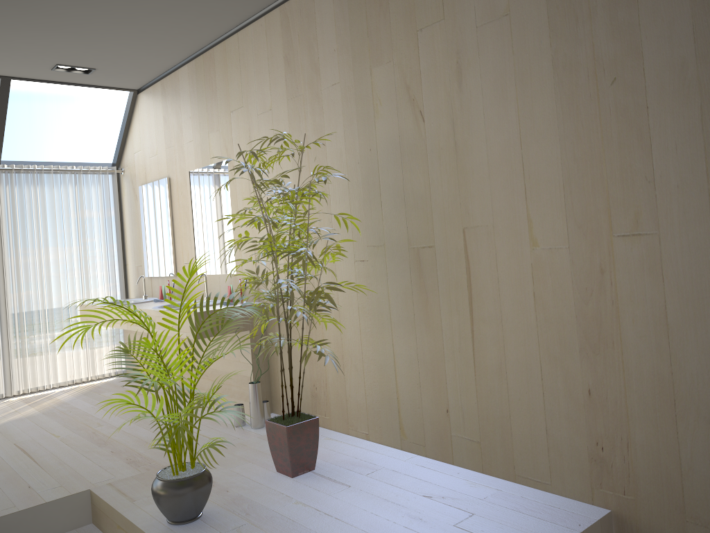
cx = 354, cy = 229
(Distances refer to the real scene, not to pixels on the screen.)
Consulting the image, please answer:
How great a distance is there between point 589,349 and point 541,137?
0.89 metres

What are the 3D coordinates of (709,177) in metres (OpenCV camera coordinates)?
(1.22, -0.18, 2.11)

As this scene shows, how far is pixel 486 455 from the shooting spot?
2.89 m

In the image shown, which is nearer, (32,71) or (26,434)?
(26,434)

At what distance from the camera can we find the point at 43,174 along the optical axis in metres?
5.72

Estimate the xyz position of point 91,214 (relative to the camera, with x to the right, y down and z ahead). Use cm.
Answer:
(-258, -14, 599)

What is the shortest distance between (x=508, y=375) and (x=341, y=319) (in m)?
1.19

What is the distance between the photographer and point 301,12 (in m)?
3.83

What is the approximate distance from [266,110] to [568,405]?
8.84ft

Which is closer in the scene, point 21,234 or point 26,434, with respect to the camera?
point 26,434

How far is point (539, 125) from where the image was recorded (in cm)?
260

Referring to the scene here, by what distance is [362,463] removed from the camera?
10.4 ft

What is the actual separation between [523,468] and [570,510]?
31cm

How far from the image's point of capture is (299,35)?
3862mm

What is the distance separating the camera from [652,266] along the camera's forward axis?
227 centimetres

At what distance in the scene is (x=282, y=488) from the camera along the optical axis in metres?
2.92

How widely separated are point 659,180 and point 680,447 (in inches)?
38.3

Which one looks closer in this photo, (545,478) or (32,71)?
(545,478)

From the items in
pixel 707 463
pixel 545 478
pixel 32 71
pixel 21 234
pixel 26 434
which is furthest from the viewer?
pixel 21 234

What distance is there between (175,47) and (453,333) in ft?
10.4

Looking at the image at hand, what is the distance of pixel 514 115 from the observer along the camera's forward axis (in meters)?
2.69

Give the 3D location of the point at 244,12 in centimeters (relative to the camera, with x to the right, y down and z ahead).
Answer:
(-75, -147, 415)

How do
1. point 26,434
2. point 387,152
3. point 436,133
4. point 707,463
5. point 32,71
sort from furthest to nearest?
point 32,71 > point 26,434 > point 387,152 > point 436,133 > point 707,463
